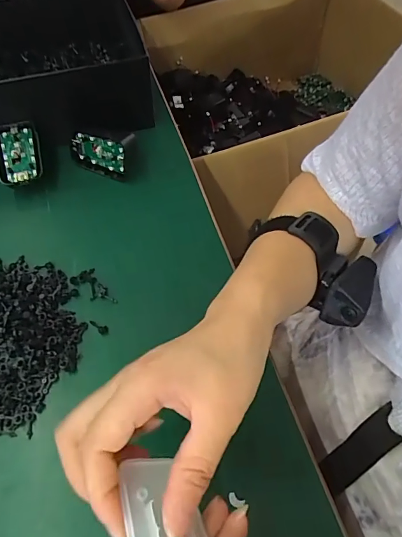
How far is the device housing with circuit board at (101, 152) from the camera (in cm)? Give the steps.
Opposite edges: (70, 145), (125, 162)
Physical size ≈ 6.0 cm
Size in the image = √((125 - 70)² + (162 - 145)²) = 58 px
Focal length ≈ 400 px
Depth = focal length × physical size / size in the image = 400 × 6.0 / 58 = 41.4 cm
